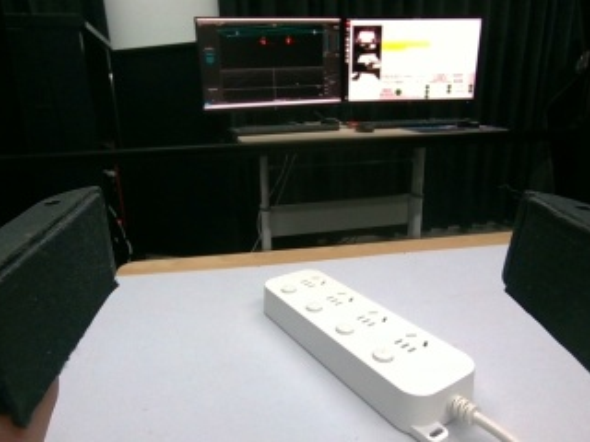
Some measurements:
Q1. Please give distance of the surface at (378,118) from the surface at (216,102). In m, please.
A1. 0.96

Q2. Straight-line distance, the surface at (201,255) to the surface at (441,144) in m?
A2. 1.44

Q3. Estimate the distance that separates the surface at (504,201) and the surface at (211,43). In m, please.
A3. 2.13

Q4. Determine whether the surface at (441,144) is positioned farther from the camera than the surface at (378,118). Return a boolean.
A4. False

